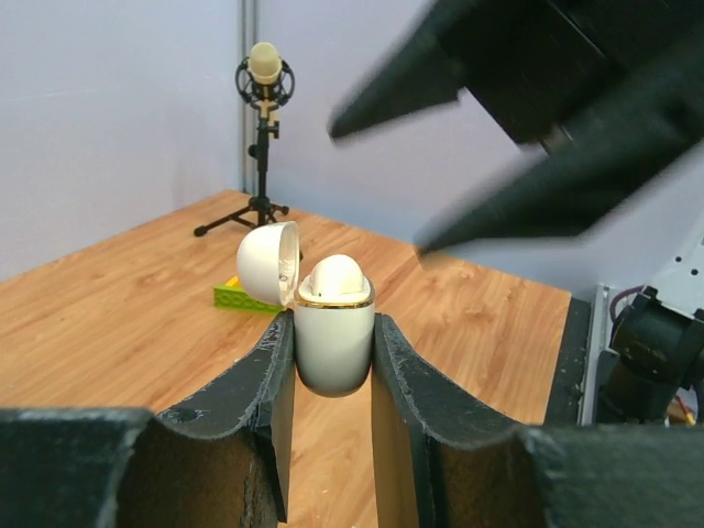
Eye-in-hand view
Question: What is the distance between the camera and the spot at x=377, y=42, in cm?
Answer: About 82.1 centimeters

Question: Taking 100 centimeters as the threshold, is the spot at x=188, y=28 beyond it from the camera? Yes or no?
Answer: No

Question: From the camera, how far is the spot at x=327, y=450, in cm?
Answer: About 45.7 centimeters

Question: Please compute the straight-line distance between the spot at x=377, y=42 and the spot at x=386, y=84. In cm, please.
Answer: About 73.1 centimeters

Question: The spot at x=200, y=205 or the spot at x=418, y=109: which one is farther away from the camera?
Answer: The spot at x=200, y=205

